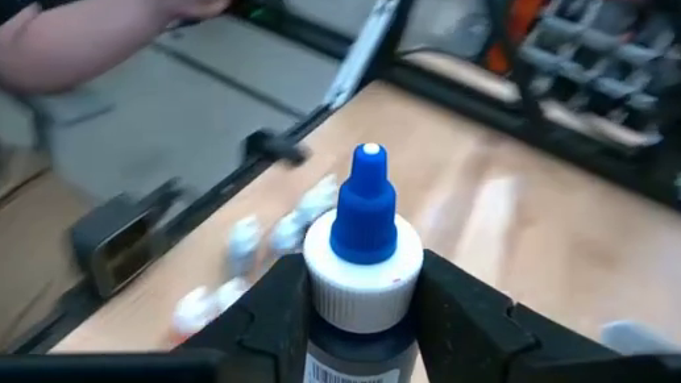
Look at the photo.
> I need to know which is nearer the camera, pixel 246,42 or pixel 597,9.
pixel 597,9
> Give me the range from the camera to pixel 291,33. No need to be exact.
62 cm
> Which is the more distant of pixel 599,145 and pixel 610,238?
pixel 599,145
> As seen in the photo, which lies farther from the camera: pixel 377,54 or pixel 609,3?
pixel 609,3
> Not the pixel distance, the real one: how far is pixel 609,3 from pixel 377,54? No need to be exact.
170 cm
